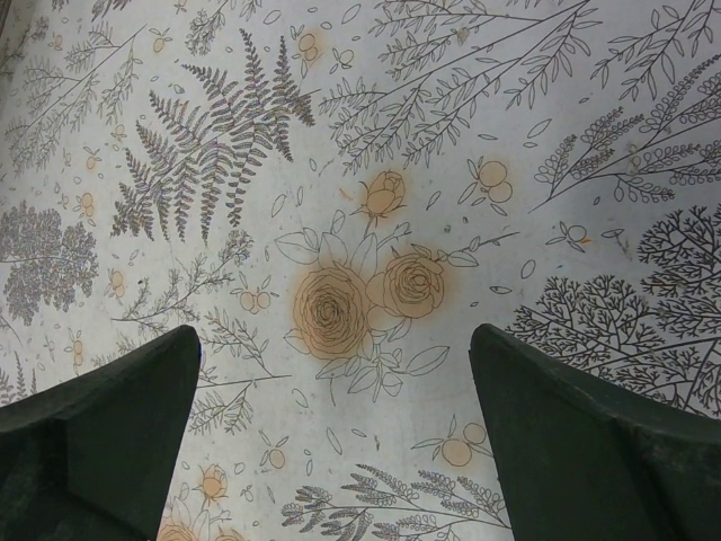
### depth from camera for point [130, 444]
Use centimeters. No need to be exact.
Its depth is about 10 cm.

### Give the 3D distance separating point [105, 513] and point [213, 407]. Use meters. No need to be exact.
It comes to 0.17 m.

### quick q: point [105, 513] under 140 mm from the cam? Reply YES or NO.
YES

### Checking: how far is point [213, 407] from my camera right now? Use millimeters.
Depth: 250 mm.

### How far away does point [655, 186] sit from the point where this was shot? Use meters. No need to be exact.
Its depth is about 0.16 m.

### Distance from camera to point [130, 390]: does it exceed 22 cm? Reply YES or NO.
NO

